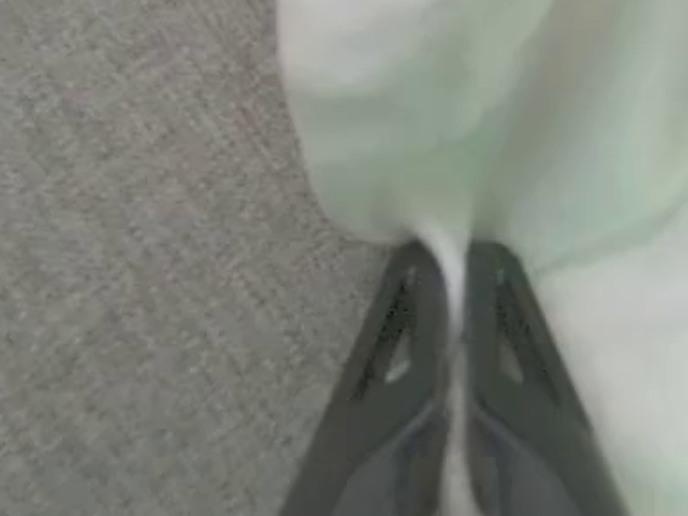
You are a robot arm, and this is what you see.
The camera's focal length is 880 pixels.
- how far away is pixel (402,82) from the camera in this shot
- Roughly 0.078 m.
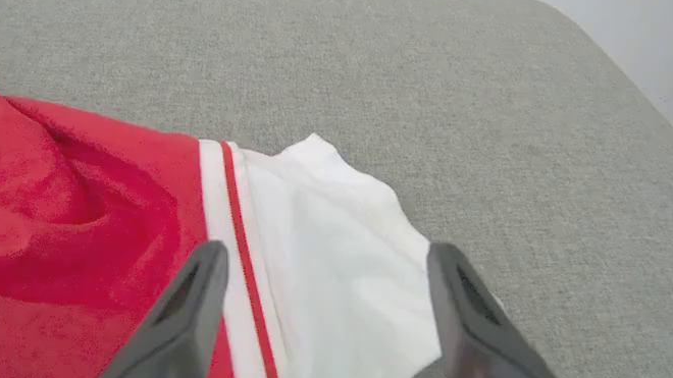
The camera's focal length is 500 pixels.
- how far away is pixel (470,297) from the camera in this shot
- Roughly 0.095 m.
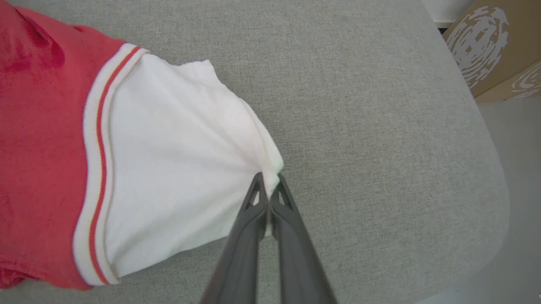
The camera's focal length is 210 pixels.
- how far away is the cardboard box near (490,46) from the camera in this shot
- Roughly 0.512 m.
